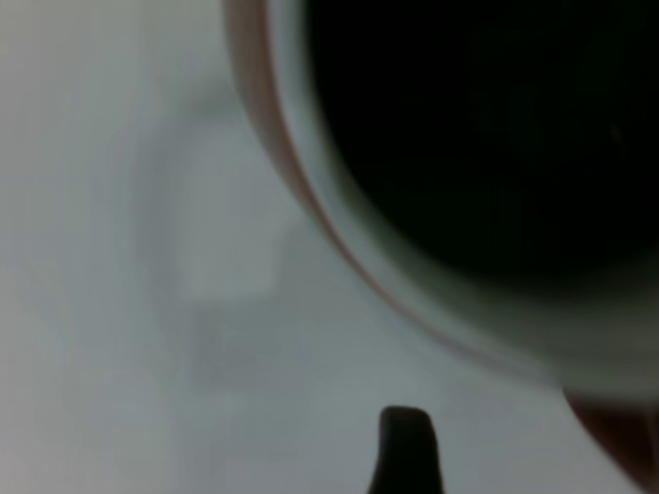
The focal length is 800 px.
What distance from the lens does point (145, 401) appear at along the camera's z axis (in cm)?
19.9

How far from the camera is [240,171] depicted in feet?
0.61

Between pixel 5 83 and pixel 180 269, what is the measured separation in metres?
0.06

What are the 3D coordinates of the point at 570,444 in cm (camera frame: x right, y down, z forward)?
(6.4, 5.3, 21.7)

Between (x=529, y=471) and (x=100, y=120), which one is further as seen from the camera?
(x=529, y=471)

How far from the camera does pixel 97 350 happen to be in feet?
0.64

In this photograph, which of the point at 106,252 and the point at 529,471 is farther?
the point at 529,471

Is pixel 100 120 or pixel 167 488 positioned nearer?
pixel 100 120

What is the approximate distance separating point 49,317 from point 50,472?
0.139 feet

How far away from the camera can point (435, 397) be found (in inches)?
8.19

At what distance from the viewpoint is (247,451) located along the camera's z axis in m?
0.21

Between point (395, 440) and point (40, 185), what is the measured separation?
11.1cm

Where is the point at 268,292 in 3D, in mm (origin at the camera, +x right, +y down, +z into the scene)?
(-15, 11, 194)

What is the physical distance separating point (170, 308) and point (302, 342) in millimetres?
34

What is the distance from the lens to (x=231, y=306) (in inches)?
7.66

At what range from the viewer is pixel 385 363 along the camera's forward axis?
204 mm

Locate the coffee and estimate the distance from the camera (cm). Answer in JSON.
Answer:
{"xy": [520, 95], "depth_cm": 18.2}

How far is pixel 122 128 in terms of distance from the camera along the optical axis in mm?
179
